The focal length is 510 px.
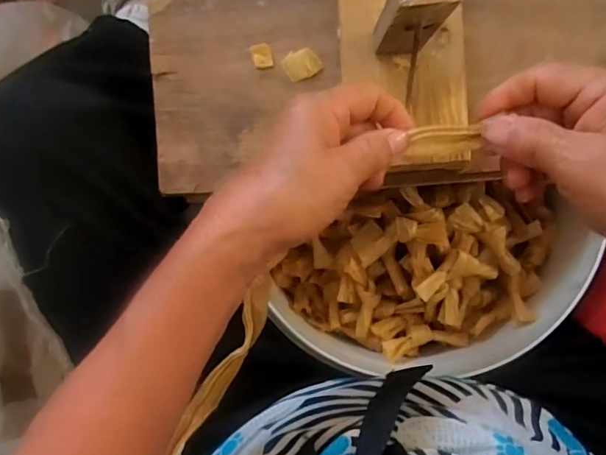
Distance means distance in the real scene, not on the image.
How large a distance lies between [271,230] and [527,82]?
160mm

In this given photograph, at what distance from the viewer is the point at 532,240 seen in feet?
1.51

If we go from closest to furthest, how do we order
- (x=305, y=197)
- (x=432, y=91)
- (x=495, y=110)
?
(x=305, y=197) → (x=495, y=110) → (x=432, y=91)

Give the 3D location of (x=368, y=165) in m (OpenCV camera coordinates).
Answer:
(0.035, -0.033, 0.272)

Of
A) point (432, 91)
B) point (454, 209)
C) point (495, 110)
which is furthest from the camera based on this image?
point (454, 209)

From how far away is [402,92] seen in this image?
0.37 metres

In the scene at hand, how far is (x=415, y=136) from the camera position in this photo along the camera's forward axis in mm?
296

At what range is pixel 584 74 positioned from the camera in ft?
0.85

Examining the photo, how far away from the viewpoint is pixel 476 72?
38.1cm

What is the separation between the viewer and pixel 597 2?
1.282 ft

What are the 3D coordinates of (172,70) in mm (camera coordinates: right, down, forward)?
(-100, -120, 392)

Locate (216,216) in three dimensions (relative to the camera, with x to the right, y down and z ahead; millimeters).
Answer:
(-43, -6, 254)

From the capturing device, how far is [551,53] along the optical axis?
0.38 m

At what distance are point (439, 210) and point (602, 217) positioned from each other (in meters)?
0.18

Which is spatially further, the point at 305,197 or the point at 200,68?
the point at 200,68

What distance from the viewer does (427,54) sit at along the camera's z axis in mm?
365

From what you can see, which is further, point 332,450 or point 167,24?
point 167,24

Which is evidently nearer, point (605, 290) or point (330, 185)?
point (330, 185)

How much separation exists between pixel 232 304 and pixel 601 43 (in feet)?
1.11

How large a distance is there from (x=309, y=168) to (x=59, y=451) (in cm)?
18.0

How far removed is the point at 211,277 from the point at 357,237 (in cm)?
22.0

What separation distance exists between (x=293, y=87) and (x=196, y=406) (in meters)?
0.25

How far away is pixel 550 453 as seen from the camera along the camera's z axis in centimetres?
31.4
